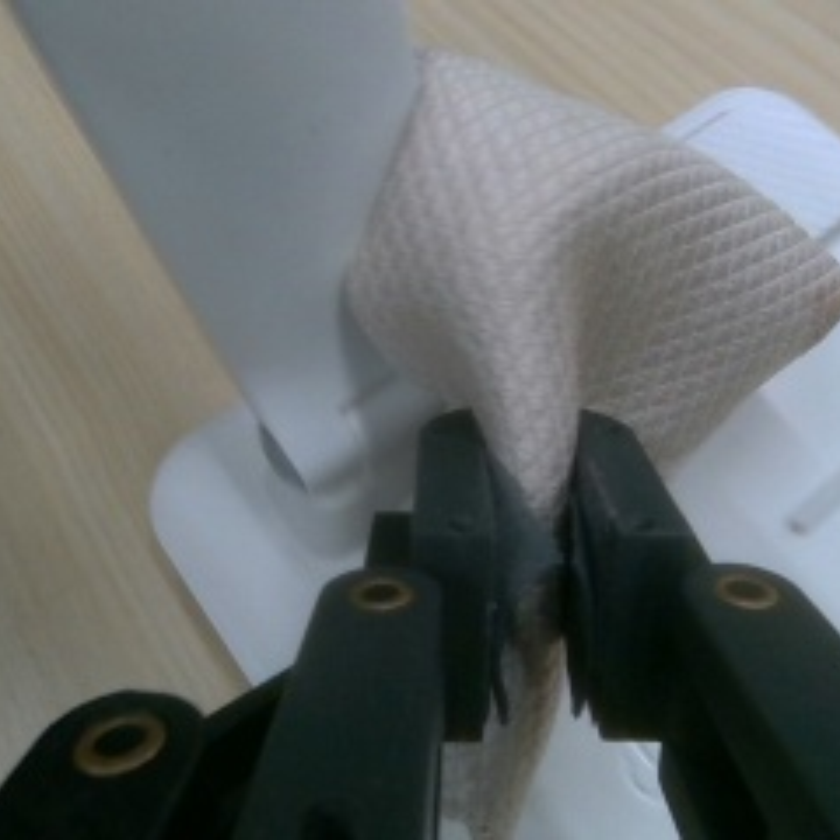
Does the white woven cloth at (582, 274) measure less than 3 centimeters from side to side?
no
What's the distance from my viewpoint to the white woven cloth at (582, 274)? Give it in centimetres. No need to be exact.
~9 centimeters
